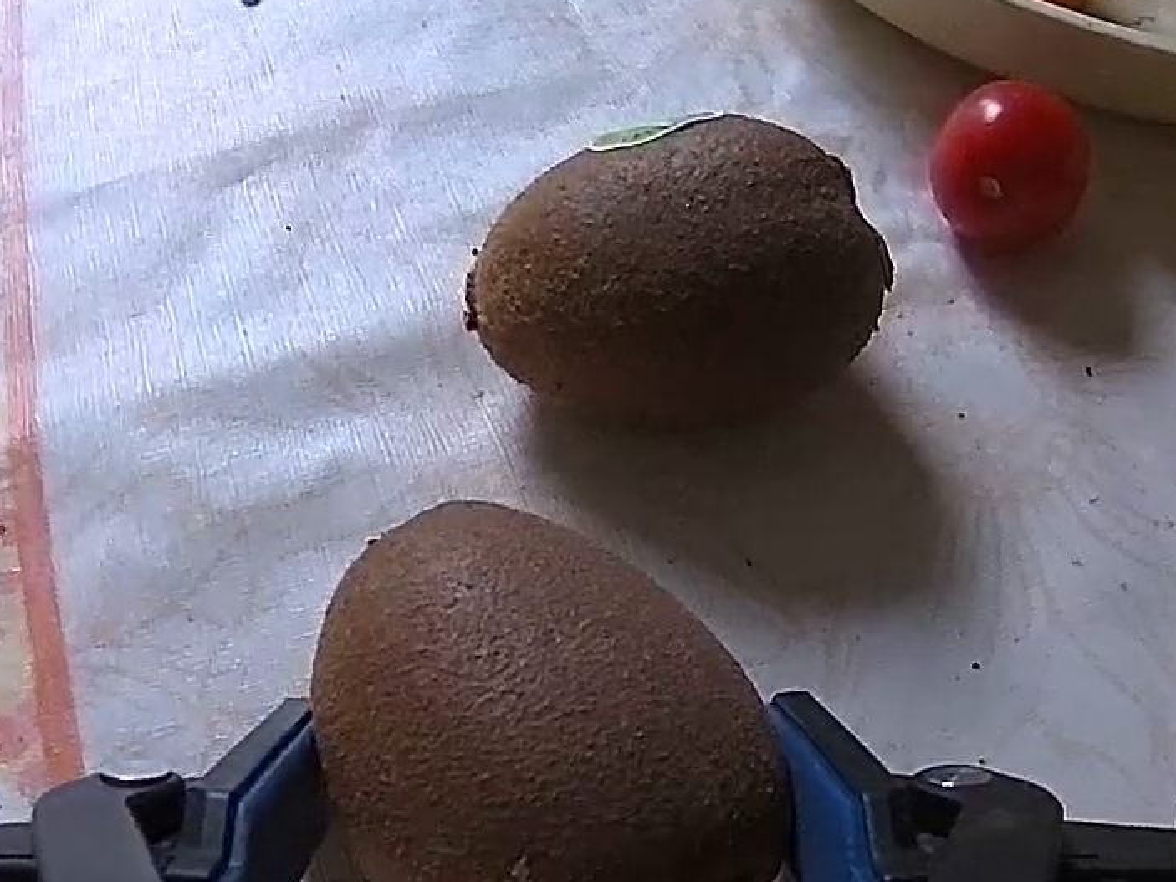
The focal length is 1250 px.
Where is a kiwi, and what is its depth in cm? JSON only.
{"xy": [554, 772], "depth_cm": 12.2}
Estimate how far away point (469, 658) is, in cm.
13.1
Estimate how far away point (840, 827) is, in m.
0.110
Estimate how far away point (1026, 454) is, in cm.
19.8
